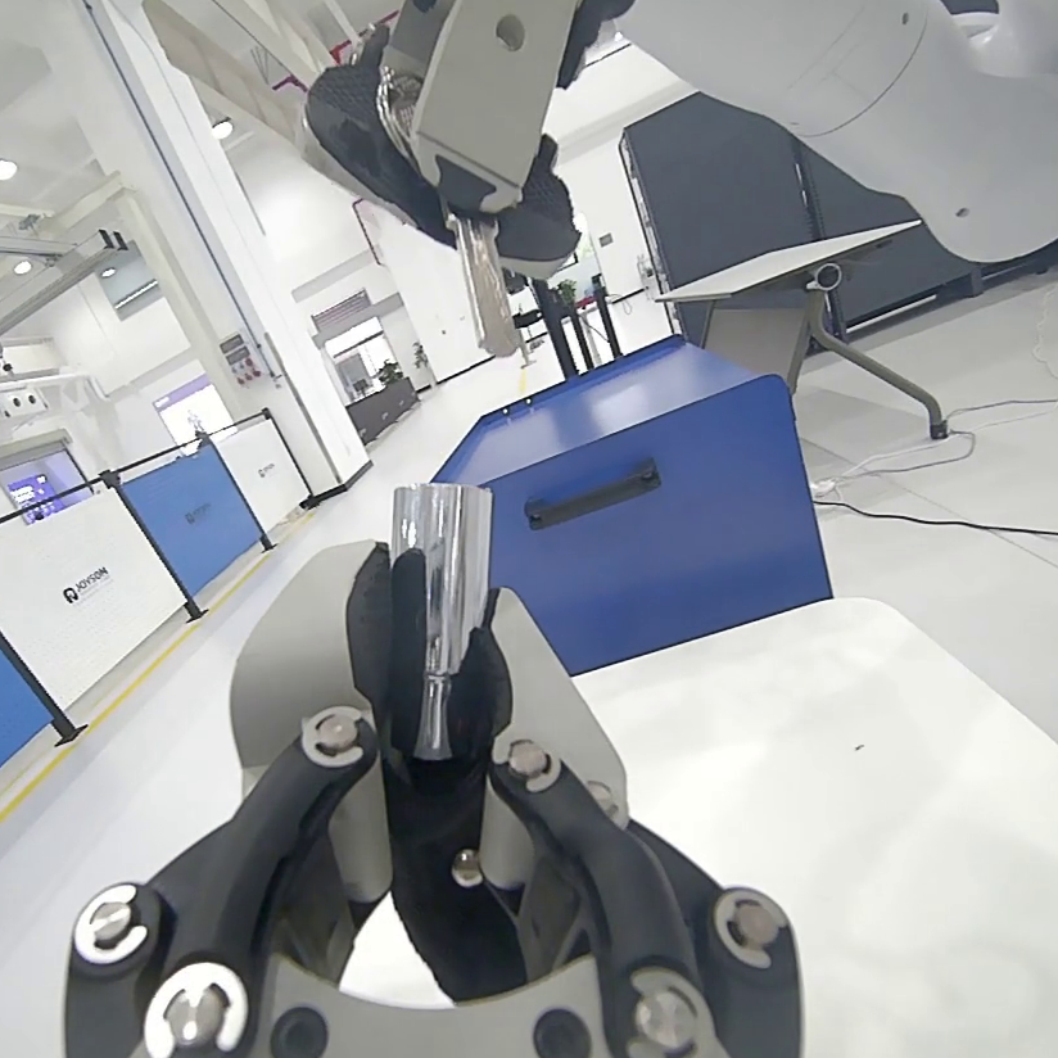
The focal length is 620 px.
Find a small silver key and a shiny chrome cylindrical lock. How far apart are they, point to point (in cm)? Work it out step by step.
Small silver key: pixel (478, 235), depth ≈ 11.0 cm
Shiny chrome cylindrical lock: pixel (443, 523), depth ≈ 11.5 cm
Gap across the image ≈ 5.2 cm
Depth gap = 11.5 - 11.0 = 0.5 cm
Total distance = √(gap across the image² + depth gap²) = √(5.2² + 0.5²) = 5.2 cm
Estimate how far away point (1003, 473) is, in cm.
172.5
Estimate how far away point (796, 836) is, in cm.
38.6
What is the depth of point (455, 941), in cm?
10.8
